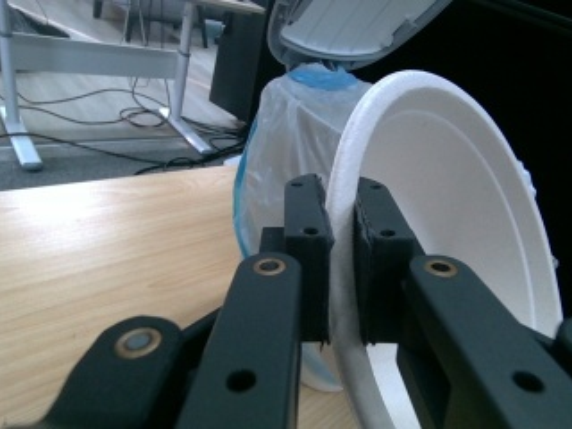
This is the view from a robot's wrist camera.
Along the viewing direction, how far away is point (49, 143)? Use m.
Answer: The camera is 1.692 m from point (49, 143).
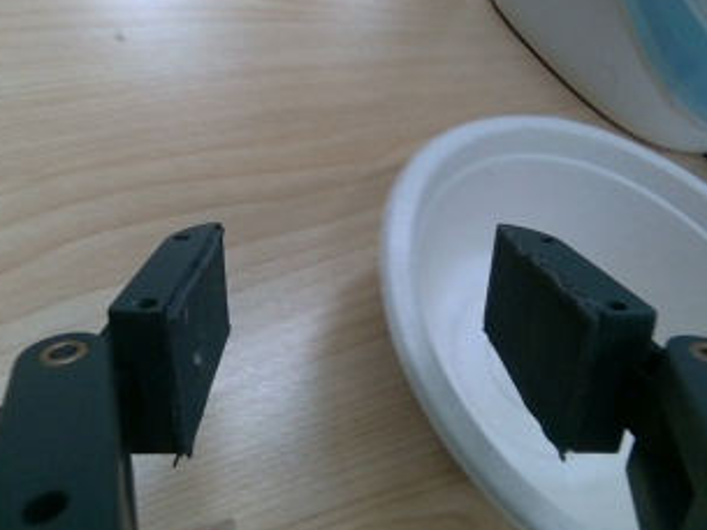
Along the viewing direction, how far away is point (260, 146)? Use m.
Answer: The camera is 0.184 m from point (260, 146).
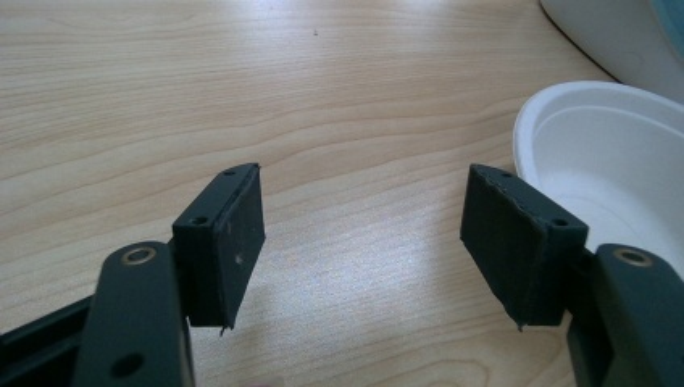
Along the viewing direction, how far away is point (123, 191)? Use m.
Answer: The camera is 0.143 m from point (123, 191).
